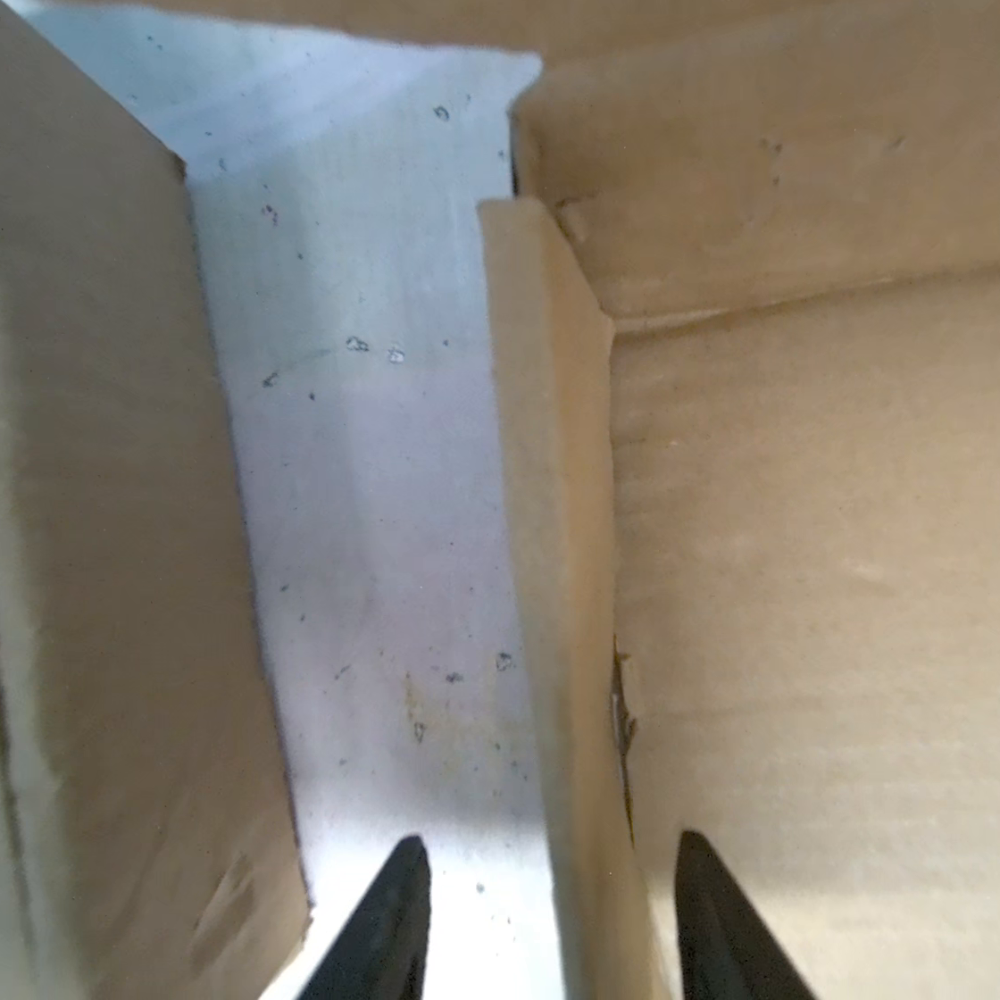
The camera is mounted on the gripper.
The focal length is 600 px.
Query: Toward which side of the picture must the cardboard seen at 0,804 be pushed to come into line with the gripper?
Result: Right
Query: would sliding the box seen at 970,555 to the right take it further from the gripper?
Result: Yes
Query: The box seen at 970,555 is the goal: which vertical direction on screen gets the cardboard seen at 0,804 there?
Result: Up
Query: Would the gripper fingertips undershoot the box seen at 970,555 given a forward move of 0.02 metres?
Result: Yes
